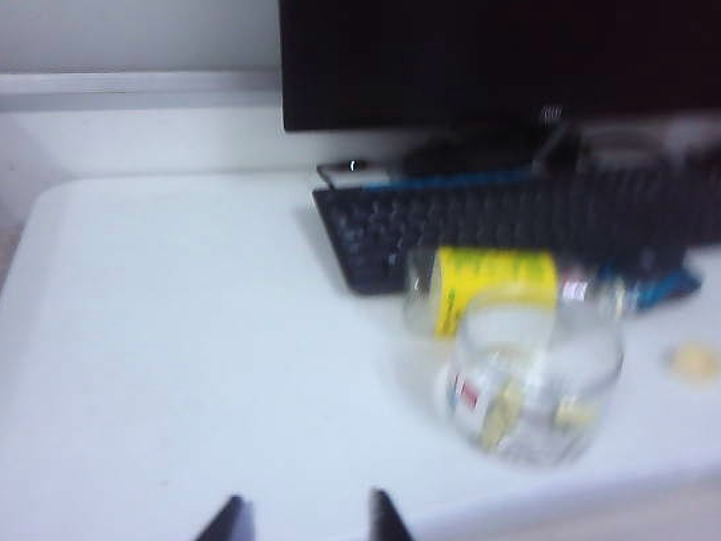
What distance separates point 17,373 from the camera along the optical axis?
1.318 feet

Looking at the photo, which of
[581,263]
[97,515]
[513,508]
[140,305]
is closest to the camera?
[97,515]

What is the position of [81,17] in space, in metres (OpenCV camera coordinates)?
(-0.259, -0.235, 0.571)

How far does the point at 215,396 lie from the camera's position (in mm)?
397

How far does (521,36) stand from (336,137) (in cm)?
22.5

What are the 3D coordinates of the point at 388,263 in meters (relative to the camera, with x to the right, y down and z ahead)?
(0.023, -0.006, 0.500)

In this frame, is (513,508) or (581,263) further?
(581,263)

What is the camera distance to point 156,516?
32.5cm

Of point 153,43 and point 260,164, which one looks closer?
point 153,43

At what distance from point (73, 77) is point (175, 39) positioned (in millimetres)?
103

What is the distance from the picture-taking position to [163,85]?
1.995ft

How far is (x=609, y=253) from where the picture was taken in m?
0.536

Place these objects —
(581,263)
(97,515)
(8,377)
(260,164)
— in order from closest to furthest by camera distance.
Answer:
(97,515) → (8,377) → (581,263) → (260,164)

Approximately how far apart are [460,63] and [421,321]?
0.862ft

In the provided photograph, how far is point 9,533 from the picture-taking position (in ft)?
1.020

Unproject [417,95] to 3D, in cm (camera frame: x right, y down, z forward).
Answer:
(5.4, -16.6, 57.2)

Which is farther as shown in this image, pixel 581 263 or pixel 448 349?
pixel 581 263

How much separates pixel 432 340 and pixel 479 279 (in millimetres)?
62

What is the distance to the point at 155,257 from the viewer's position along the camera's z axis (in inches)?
20.53

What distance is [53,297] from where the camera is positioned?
0.469 m

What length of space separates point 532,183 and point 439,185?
99 millimetres

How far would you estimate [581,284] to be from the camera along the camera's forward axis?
446mm

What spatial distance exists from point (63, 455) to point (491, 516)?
0.250 m
